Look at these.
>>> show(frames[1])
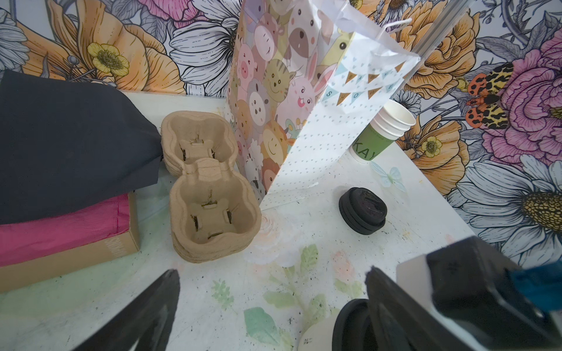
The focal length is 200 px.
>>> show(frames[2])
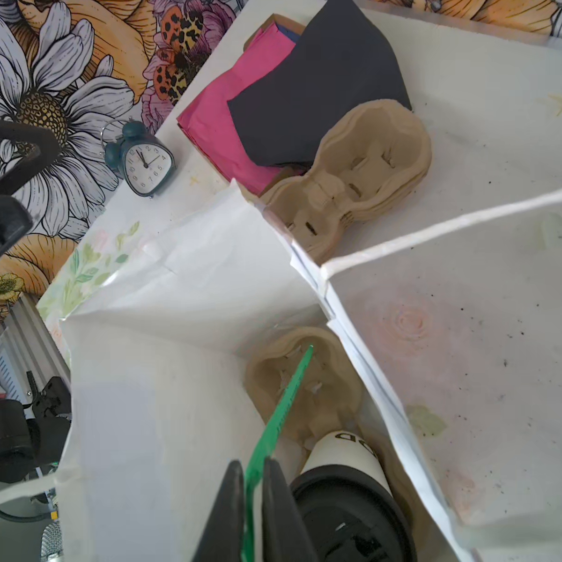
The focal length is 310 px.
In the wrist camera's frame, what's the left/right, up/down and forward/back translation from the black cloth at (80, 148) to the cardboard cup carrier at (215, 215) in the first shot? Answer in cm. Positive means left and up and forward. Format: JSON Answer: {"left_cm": -16.5, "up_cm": -8.6, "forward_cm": 2.8}
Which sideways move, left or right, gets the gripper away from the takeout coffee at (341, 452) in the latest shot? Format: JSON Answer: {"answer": "left"}
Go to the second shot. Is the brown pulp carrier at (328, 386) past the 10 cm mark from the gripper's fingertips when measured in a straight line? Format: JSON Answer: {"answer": true}
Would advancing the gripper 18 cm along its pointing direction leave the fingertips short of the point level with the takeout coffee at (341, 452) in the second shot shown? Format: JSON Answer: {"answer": false}
